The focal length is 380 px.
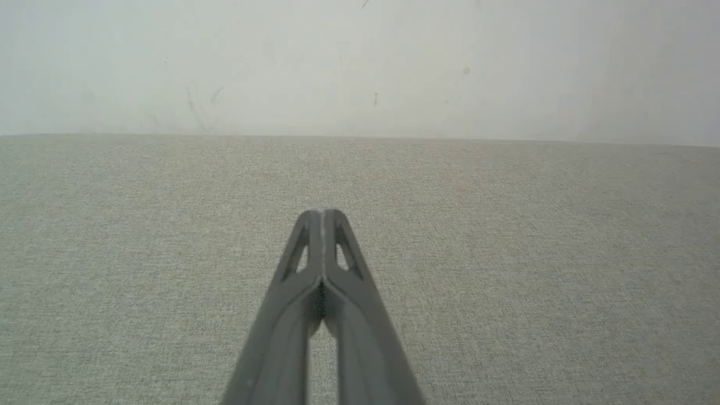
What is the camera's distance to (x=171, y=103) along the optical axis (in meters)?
0.526

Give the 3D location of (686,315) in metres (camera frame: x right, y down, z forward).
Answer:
(0.201, 0.070, 0.248)

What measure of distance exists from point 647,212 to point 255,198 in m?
0.329

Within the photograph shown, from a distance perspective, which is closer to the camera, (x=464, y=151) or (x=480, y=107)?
(x=464, y=151)

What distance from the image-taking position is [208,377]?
0.189 m

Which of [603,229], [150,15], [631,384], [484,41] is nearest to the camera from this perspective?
[631,384]

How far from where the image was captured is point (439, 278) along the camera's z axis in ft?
0.823

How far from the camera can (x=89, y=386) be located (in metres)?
0.180

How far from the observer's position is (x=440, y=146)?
1.368 feet

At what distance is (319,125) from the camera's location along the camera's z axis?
57.3 cm

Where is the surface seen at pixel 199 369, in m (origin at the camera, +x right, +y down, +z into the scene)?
(-0.079, 0.082, 0.191)

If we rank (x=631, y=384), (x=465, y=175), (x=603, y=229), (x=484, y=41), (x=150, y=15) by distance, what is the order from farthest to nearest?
(x=484, y=41) > (x=150, y=15) > (x=465, y=175) > (x=603, y=229) > (x=631, y=384)

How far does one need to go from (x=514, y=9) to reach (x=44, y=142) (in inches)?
22.99

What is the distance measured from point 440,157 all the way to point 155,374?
0.305 meters

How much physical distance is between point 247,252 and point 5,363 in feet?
0.442

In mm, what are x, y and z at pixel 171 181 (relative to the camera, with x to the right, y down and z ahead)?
(-163, -17, 319)

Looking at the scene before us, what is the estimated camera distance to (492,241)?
0.285m

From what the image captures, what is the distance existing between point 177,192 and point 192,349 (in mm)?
149

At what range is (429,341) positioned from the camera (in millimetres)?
216

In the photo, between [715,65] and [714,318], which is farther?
[715,65]

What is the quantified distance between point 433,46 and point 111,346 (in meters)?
0.489

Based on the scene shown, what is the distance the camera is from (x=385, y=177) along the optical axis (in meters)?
0.347

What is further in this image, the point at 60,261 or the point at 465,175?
the point at 465,175
